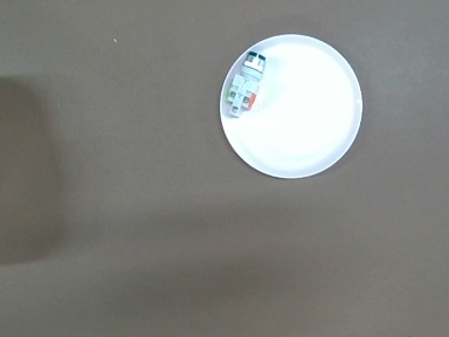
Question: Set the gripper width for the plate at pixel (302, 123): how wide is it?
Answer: Looks like 7.2 in.

